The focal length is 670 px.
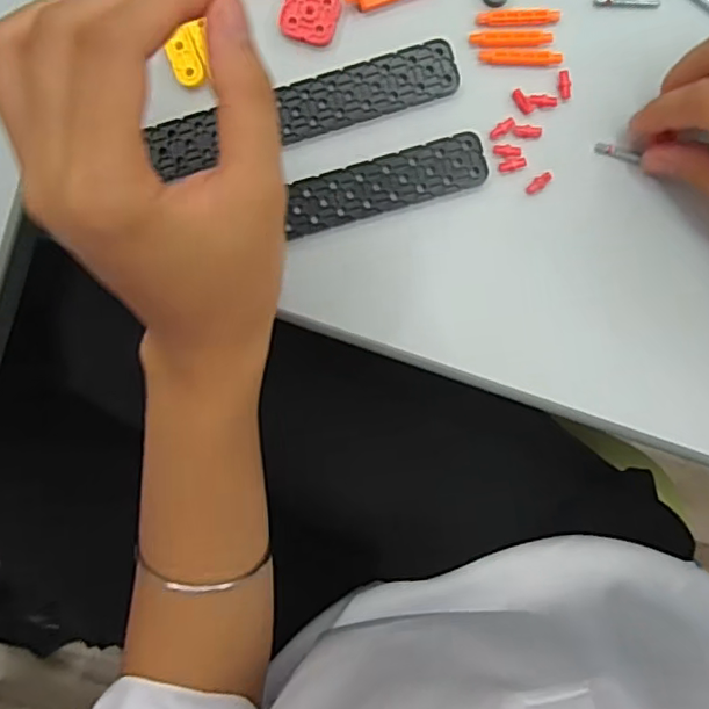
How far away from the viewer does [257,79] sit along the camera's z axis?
207 millimetres

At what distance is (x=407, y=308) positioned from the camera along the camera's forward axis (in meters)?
0.31

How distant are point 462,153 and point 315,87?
2.91 inches

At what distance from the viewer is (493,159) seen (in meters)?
0.30

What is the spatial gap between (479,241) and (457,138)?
4.8 centimetres

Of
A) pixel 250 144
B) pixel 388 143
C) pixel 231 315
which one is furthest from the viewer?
pixel 388 143

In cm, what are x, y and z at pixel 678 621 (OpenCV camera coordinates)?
(15.4, 12.5, 32.3)

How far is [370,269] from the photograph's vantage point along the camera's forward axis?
307mm

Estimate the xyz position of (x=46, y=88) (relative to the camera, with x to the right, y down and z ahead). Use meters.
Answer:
(-0.087, -0.077, 0.192)

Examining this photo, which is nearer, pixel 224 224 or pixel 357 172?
pixel 224 224

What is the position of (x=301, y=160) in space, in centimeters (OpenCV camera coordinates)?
(-2.4, -9.0, 30.3)

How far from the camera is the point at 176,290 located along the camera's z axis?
0.734ft

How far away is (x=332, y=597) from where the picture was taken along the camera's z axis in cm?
44.8

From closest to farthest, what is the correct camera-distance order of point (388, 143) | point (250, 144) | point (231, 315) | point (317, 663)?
point (250, 144) → point (231, 315) → point (388, 143) → point (317, 663)

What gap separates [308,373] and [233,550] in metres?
0.13

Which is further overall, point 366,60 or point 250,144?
point 366,60

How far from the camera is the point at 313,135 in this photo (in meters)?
0.30

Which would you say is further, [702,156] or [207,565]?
[207,565]

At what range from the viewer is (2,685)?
40.35 inches

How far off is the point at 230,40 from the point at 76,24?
4.3 centimetres

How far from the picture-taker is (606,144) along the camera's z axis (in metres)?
0.29

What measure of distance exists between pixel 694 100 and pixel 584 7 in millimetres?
82

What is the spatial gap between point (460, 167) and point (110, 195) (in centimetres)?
16.4
